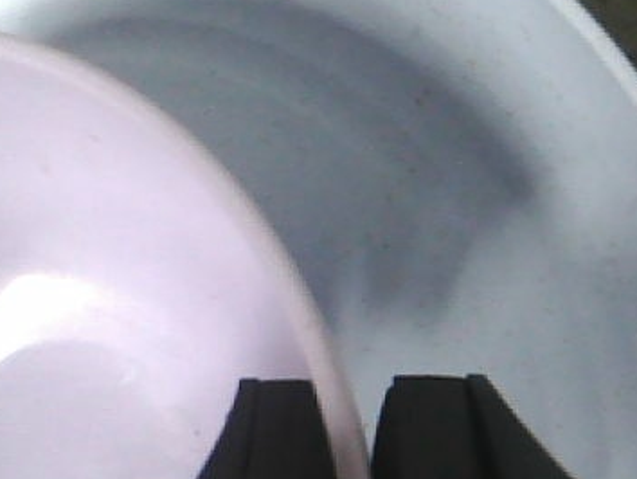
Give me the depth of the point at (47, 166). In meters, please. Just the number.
0.14

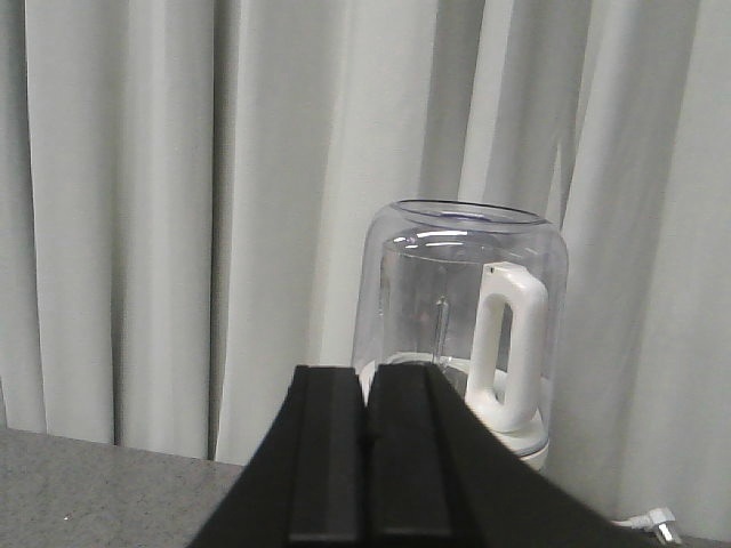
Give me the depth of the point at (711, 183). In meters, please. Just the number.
0.61

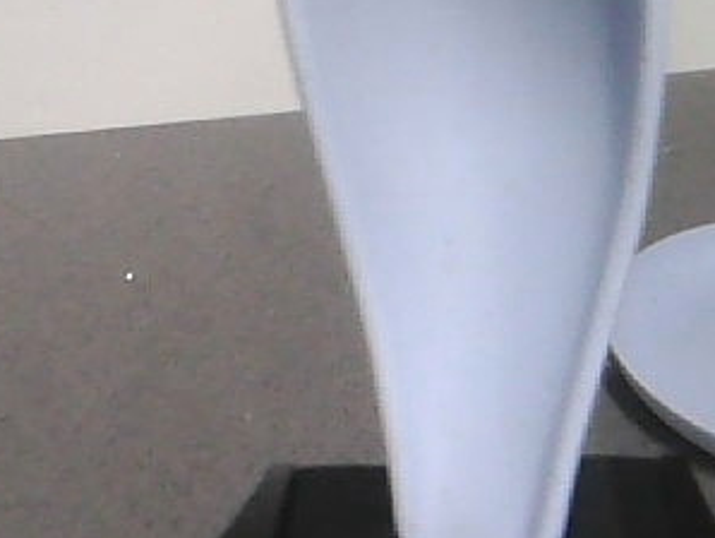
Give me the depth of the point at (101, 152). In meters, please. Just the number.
0.85

